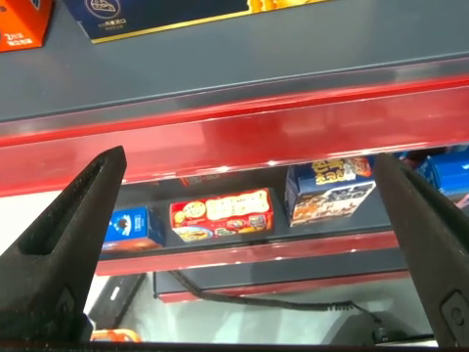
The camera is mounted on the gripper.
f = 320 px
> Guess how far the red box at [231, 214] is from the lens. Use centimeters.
The depth is 45 cm.
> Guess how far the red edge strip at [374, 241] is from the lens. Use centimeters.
The depth is 51 cm.
